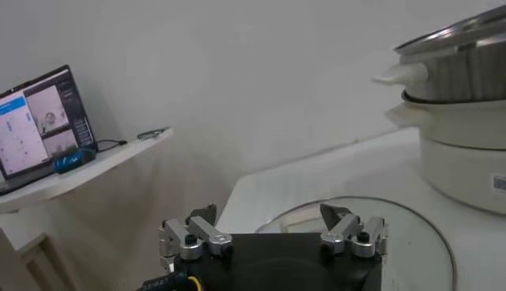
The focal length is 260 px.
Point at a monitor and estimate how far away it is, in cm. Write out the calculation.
Location: (44, 126)
Edge pixels: (22, 84), (51, 161)
Span in the image = √((51 − 22)² + (161 − 84)²) = 82 px
Physical span ≈ 24.1 cm
Distance from the camera = focal length × physical span ÷ span in the image = 260 × 24.1 ÷ 82 = 76.4 cm
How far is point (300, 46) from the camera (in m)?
0.659
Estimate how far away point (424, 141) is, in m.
0.379
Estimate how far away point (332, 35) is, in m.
0.638
